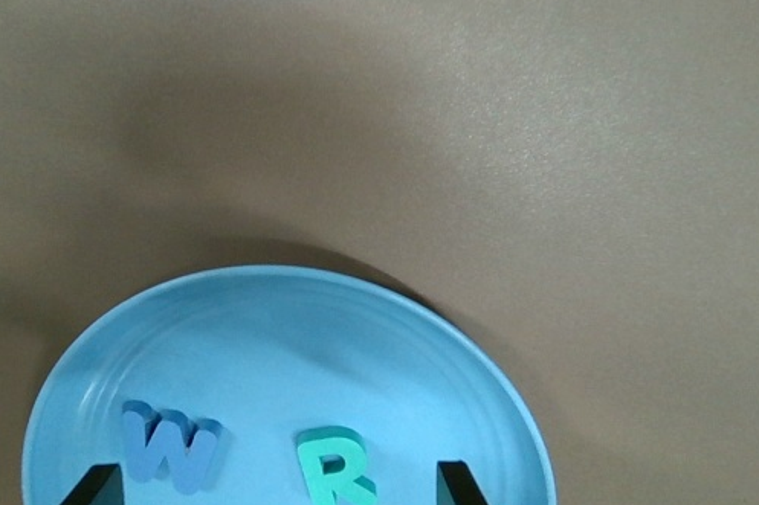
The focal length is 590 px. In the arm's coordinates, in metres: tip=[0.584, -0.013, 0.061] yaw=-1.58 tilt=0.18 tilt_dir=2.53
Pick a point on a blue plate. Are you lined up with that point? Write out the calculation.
Blue plate: at (277, 353)
Going straight down, the gripper lands at: (305, 375)
Error right in the picture ≈ -0.010 m
Error up in the picture ≈ 0.009 m
Picture right, in the arm's axes = (cos(yaw), sin(yaw)) = (cos(-1.58), sin(-1.58)) = (-0.009, -1.000)
Picture up, in the arm's axes = (-sin(yaw), cos(yaw)) = (1.000, -0.009)
Move = error right * picture right + error up * picture up = -0.010 * (-0.009, -1.000) + 0.009 * (1.000, -0.009) = (0.009, 0.010) m
Target = tip + move = (0.584, -0.013) + (0.009, 0.010) = (0.593, -0.003) m
Distance to move = sqrt(0.009^2 + 0.010^2) = 0.013 m
Lined up (within 0.02 m)? 0.013 < 0.02, so yes
